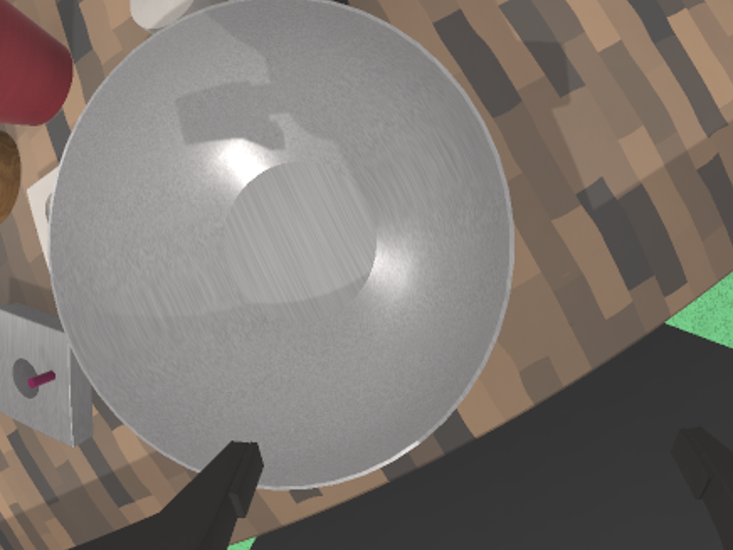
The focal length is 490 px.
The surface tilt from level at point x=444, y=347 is 62 deg.
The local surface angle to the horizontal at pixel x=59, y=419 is 0 deg.
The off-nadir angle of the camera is 8 deg.
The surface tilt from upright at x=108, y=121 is 9 deg.
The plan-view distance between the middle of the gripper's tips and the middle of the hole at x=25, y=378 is 8.6 inches.
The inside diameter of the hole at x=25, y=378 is 0.9 inches.
